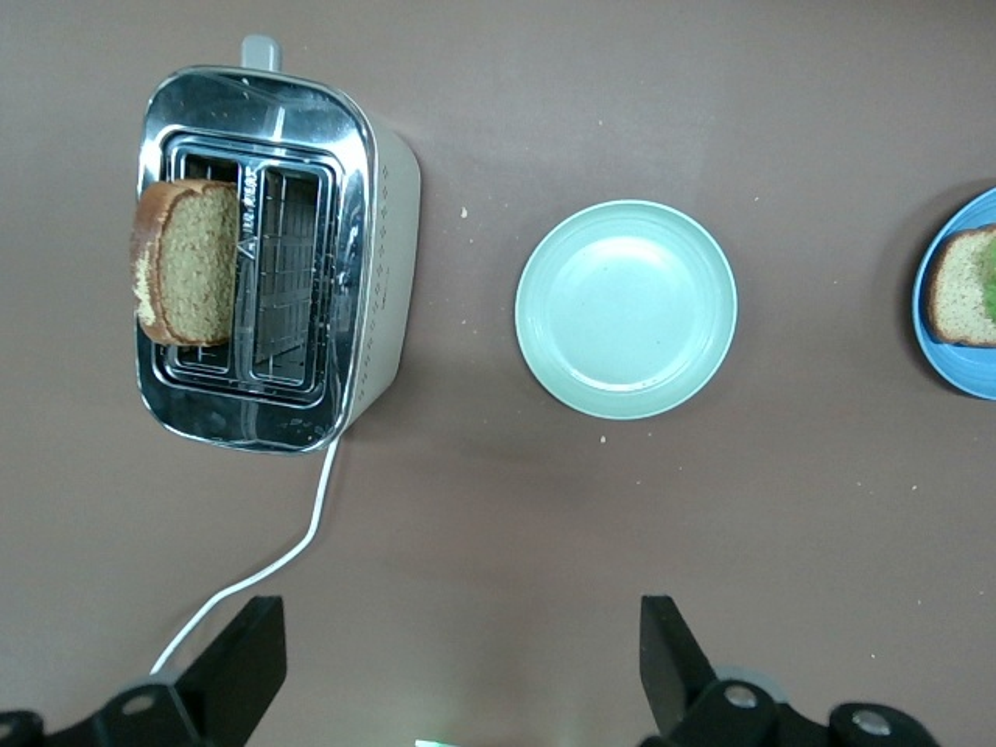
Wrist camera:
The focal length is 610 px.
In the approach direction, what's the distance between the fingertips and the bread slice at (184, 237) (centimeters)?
21.0 cm.

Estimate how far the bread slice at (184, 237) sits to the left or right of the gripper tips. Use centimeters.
18.3 cm left.

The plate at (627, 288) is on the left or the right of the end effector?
Right.

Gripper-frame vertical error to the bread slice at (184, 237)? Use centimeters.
13.1 cm up.

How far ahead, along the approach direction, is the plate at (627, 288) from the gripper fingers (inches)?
15.9 in.

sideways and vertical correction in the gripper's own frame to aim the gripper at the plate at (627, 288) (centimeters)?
12.4 cm right, 11.2 cm up.

